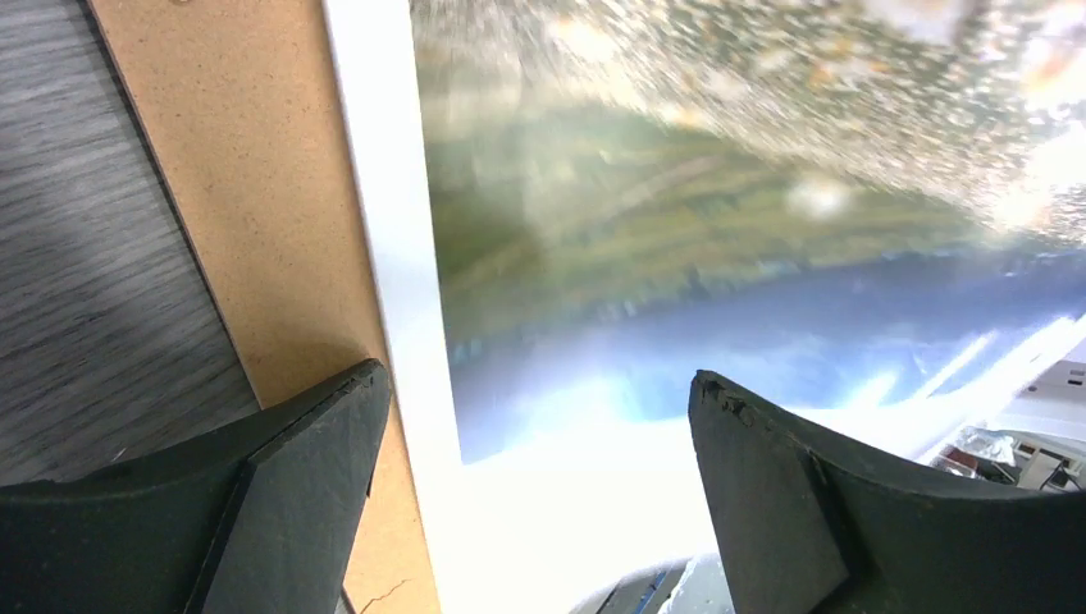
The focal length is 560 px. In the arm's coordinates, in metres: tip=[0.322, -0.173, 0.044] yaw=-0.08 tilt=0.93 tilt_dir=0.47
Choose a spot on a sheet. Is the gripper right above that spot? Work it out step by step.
Sheet: at (748, 191)
Spot straight below the gripper: (490, 356)
Gap right in the picture ≈ 0.090 m
Gap up in the picture ≈ 0.036 m
Picture right, in the arm's axes = (cos(yaw), sin(yaw)) = (cos(-0.08), sin(-0.08)) = (0.997, -0.080)
Picture up, in the arm's axes = (-sin(yaw), cos(yaw)) = (0.080, 0.997)
Move = gap right * picture right + gap up * picture up = 0.090 * (0.997, -0.080) + 0.036 * (0.080, 0.997) = (0.093, 0.029) m
New position = tip + move = (0.322, -0.173) + (0.093, 0.029) = (0.415, -0.144) m
Length of the move = sqrt(0.093^2 + 0.029^2) = 0.097 m
Lined up (within 0.02 m)? 0.097 >= 0.02, so no
